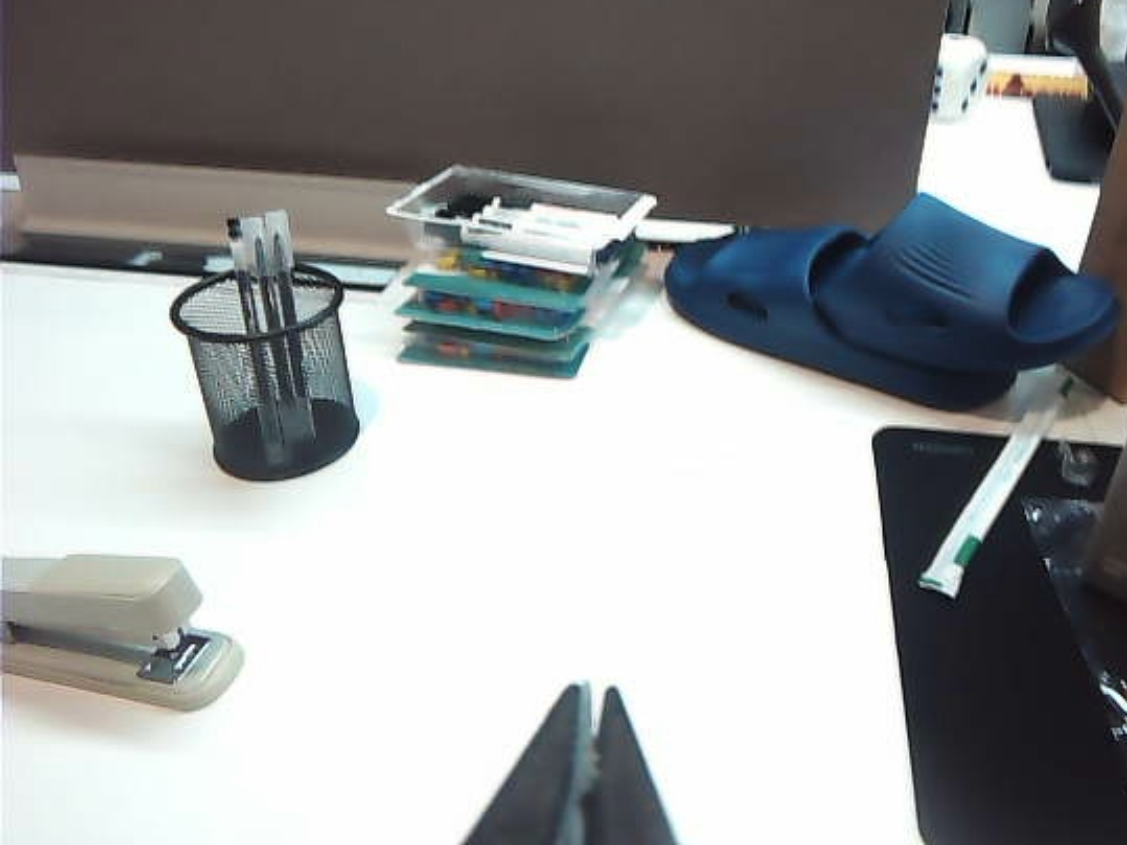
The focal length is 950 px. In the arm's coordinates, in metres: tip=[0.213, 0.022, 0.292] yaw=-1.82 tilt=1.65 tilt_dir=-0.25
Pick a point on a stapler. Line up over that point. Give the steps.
Stapler: pixel (107, 624)
Going straight down, the gripper lands: below the picture
Error right in the picture ≈ -0.228 m
Error up in the picture ≈ 0.225 m
Picture right, in the arm's axes = (cos(yaw), sin(yaw)) = (cos(-1.82), sin(-1.82)) = (-0.247, -0.969)
Picture up, in the arm's axes = (-sin(yaw), cos(yaw)) = (0.969, -0.247)
Move = error right × picture right + error up × picture up = -0.228 × (-0.247, -0.969) + 0.225 × (0.969, -0.247) = (0.274, 0.165) m
New position = tip + move = (0.213, 0.022) + (0.274, 0.165) = (0.487, 0.187) m
Length of the move = √(0.274² + 0.165²) = 0.320 m
Lined up already (within 0.02 m)? 0.320 ≥ 0.02, so no
